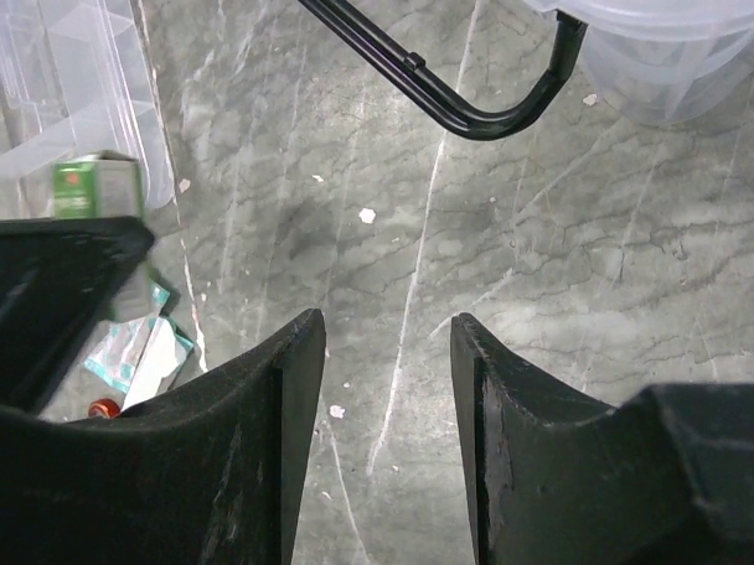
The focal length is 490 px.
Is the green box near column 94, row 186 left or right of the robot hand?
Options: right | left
left
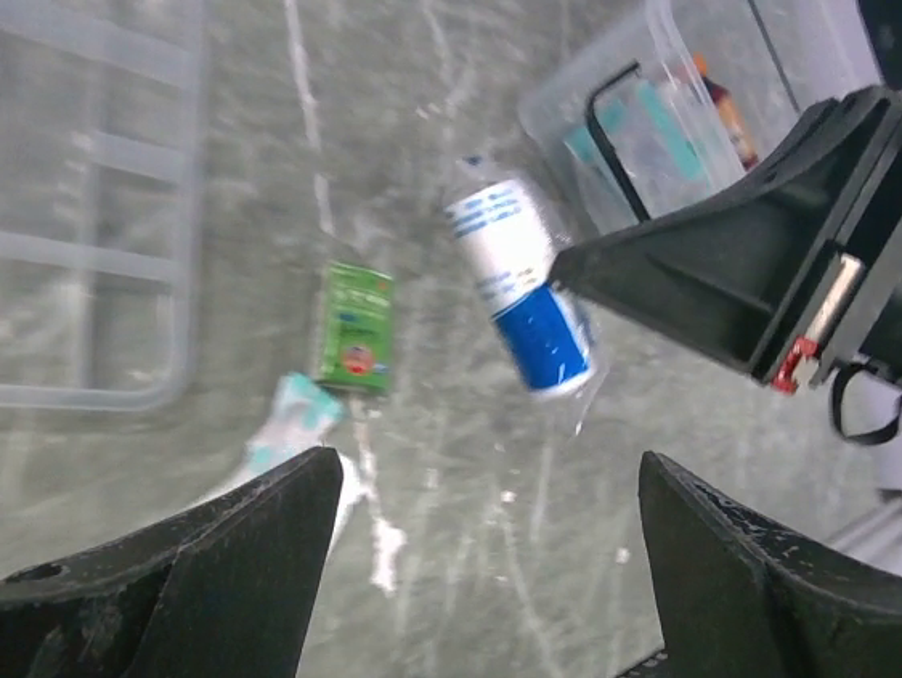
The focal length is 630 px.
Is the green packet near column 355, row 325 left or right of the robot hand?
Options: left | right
left
